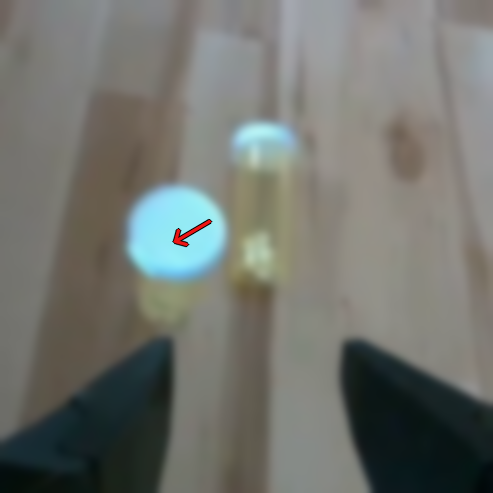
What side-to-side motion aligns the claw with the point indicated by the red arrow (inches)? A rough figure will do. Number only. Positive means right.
-1
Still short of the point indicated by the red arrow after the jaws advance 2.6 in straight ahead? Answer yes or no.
no
